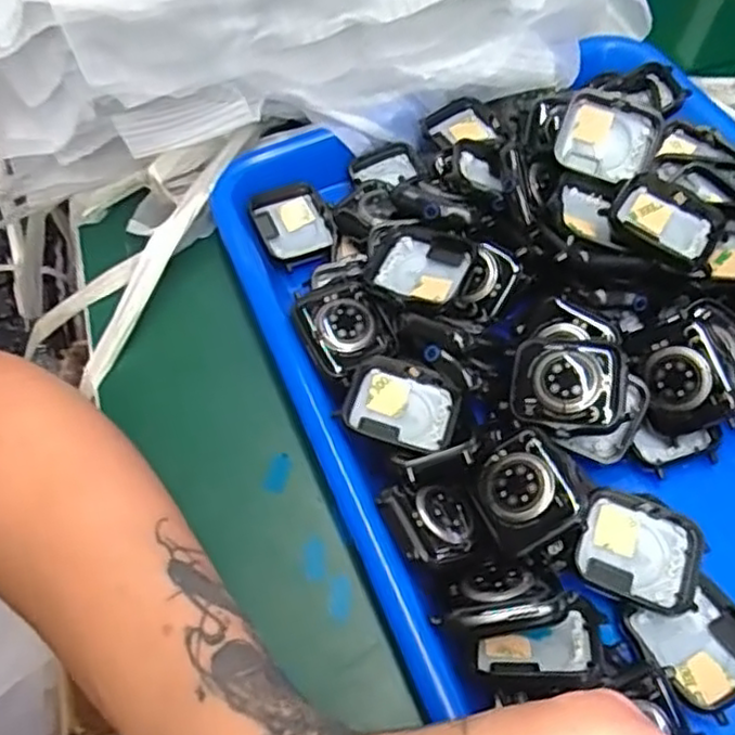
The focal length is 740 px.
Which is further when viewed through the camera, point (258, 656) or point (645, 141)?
point (645, 141)

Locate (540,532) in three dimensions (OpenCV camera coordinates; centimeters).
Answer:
(6.1, 5.9, 26.2)

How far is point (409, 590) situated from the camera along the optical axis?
25.3 cm

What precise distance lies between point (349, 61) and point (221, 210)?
97mm

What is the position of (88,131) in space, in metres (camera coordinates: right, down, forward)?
(-0.135, -0.114, 0.358)

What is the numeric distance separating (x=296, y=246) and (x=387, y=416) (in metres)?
0.117

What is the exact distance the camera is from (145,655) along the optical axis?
19.7 cm

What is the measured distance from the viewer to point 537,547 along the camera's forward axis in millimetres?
262

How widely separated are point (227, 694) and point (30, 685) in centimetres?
78.9

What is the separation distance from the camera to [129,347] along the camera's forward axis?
1.141 ft

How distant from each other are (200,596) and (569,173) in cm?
23.3

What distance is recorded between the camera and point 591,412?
0.276 metres

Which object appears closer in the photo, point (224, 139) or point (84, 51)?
point (84, 51)

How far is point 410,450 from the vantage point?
276 mm

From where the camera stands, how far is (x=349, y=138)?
37.6 cm

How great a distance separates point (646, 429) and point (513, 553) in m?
0.080

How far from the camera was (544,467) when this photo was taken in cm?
27.0

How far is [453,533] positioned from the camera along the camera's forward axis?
0.269 m

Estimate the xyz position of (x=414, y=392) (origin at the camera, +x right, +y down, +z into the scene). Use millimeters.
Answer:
(19, 10, 297)

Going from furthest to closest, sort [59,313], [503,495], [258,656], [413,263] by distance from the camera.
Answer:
[59,313] > [413,263] > [503,495] > [258,656]

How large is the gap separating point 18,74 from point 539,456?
28.4 centimetres

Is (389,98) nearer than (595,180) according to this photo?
No

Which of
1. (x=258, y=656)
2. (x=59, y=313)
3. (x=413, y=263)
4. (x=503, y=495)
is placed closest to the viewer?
(x=258, y=656)
